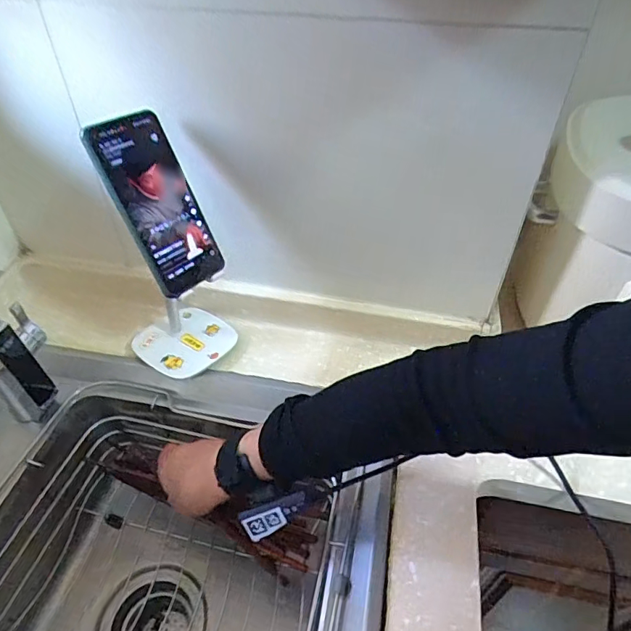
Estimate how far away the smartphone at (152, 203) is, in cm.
45.1
